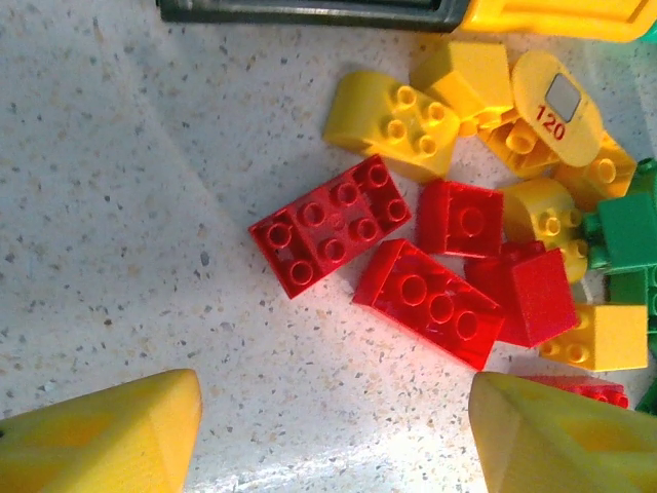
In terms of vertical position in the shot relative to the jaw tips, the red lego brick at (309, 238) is further up.
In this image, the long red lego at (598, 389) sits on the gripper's right.
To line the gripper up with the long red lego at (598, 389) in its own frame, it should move 13.9 centimeters right and 8.9 centimeters down.
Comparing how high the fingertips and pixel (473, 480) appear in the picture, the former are higher.
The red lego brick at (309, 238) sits 7.2 centimeters from the gripper's fingertips.
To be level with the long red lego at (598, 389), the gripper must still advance 8.6 centimeters.
